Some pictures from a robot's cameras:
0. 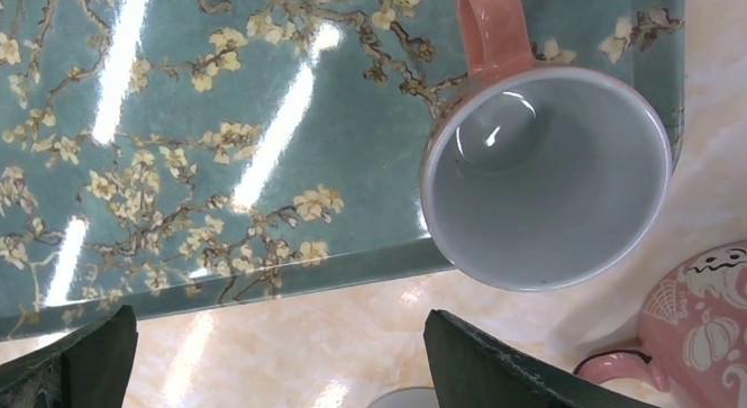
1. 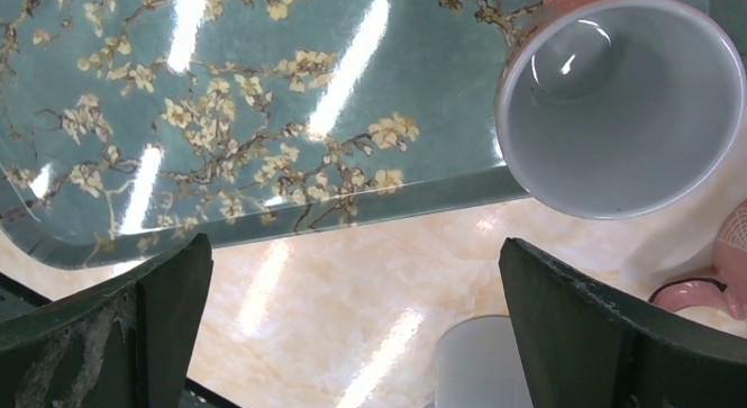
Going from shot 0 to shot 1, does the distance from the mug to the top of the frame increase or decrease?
decrease
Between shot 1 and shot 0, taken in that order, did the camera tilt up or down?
up
